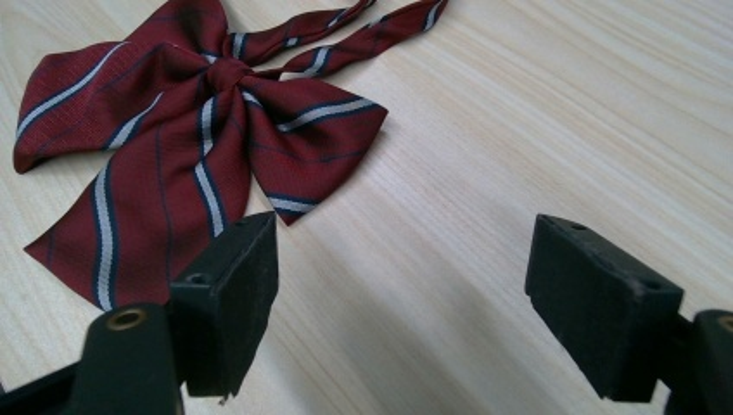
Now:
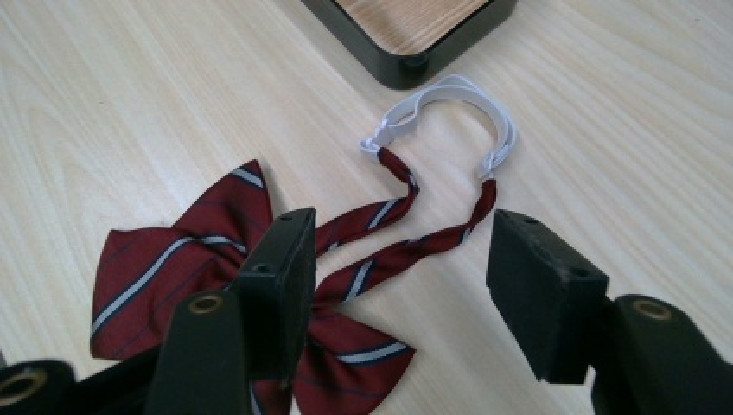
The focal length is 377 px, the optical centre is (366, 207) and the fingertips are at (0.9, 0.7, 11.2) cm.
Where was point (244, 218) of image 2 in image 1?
[196, 25]
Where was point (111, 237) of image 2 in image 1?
[47, 60]
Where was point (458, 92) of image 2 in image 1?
out of view
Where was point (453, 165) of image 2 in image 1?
out of view
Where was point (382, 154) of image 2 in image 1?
out of view
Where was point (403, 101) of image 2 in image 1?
out of view
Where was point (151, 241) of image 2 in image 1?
[92, 54]
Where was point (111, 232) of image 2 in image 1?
[46, 57]
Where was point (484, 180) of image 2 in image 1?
out of view
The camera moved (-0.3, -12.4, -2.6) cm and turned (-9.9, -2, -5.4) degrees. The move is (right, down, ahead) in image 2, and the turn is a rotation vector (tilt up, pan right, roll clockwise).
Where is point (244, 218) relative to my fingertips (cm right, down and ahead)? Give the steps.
Match in image 1: (196, 25)
Lens distortion: small
With the camera's turn undone = (196, 25) rotated by (9.9, 2, 5.4) degrees = (216, -77)
Shift in y = -77 - 218 = -295 px
Pixels from centre = -77 - 207 = -284 px
Depth = (focal length * move down - pixels from centre * move ahead) / shift = (377 * (-12.4) - (-284) * (-2.6)) / (-295) = (-4674.8 - 738.4) / (-295) = -5413.2 / (-295) = 18.3 cm
Right of the camera = (x - centre x) * depth / focal length = (244 - 366) * 18.3 / 377 = -5.9 cm
Down from the camera = (y - centre y) * depth / focal length = (218 - 207) * 18.3 / 377 = 0.5 cm
From the fingertips = (right, down, depth) - fingertips = (-5.9, 0.5, 18.3) - (0.9, 0.7, 11.2) = (-6.8, -0.2, 7.1) cm
Between the fingers? no
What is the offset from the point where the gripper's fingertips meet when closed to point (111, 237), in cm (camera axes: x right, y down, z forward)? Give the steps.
Match in image 1: (47, 60)
Lens distortion: small
With the camera's turn undone = (47, 60) rotated by (9.9, 2, 5.4) degrees = (59, -47)
Shift in y = -47 - 237 = -284 px
Pixels from centre = -47 - 207 = -254 px
Depth = (focal length * move down - pixels from centre * move ahead) / shift = (377 * (-12.4) - (-254) * (-2.6)) / (-284) = (-4674.8 - 660.4) / (-284) = -5335.2 / (-284) = 18.8 cm
Right of the camera = (x - centre x) * depth / focal length = (111 - 366) * 18.8 / 377 = -12.7 cm
Down from the camera = (y - centre y) * depth / focal length = (237 - 207) * 18.8 / 377 = 1.5 cm
From the fingertips = (right, down, depth) - fingertips = (-12.7, 1.5, 18.8) - (0.9, 0.7, 11.2) = (-13.6, 0.8, 7.6) cm
Between the fingers? no
